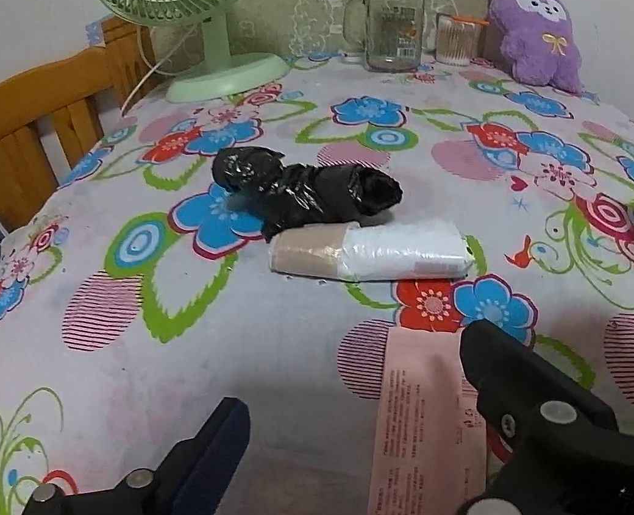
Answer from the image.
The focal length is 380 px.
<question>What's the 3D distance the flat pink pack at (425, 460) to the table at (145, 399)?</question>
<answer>about 11.9 centimetres</answer>
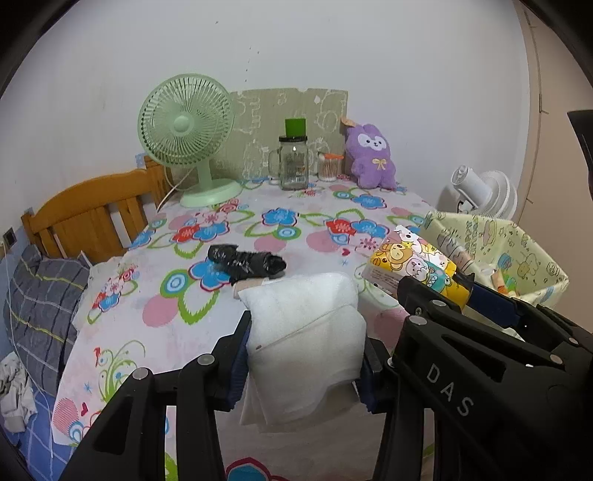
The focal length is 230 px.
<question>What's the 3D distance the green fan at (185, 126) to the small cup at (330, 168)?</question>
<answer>about 41.1 centimetres</answer>
